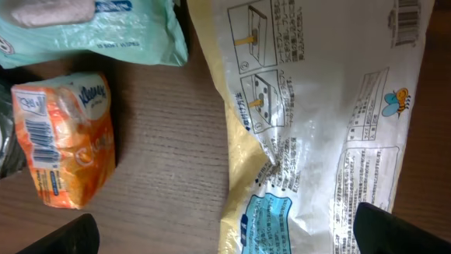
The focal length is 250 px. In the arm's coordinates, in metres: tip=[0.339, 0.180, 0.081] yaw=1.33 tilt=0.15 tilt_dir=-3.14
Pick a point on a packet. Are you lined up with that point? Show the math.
Packet: pixel (61, 104)
Where the gripper would land: (224, 152)
Gap right in the picture ≈ -0.078 m
Gap up in the picture ≈ 0.042 m
Picture right, in the arm's axes = (cos(yaw), sin(yaw)) = (cos(1.33), sin(1.33)) = (0.238, 0.971)
Picture up, in the arm's axes = (-sin(yaw), cos(yaw)) = (-0.971, 0.238)
Move = gap right × picture right + gap up × picture up = -0.078 × (0.238, 0.971) + 0.042 × (-0.971, 0.238) = (-0.059, -0.066) m
Goal = tip + move = (0.339, 0.180) + (-0.059, -0.066) = (0.280, 0.114) m
Length of the move = √((-0.059)² + (-0.066)²) = 0.089 m
Lined up (within 0.02 m)? 0.089 ≥ 0.02, so no
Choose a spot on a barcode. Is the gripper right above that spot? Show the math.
Barcode: pixel (44, 154)
Where the gripper would land: (224, 152)
Gap right in the picture ≈ -0.093 m
Gap up in the picture ≈ 0.015 m
Picture right, in the arm's axes = (cos(yaw), sin(yaw)) = (cos(1.33), sin(1.33)) = (0.238, 0.971)
Picture up, in the arm's axes = (-sin(yaw), cos(yaw)) = (-0.971, 0.238)
Move = gap right × picture right + gap up × picture up = -0.093 × (0.238, 0.971) + 0.015 × (-0.971, 0.238) = (-0.037, -0.087) m
Goal = tip + move = (0.339, 0.180) + (-0.037, -0.087) = (0.302, 0.093) m
Length of the move = √((-0.037)² + (-0.087)²) = 0.095 m
Lined up (within 0.02 m)? 0.095 ≥ 0.02, so no
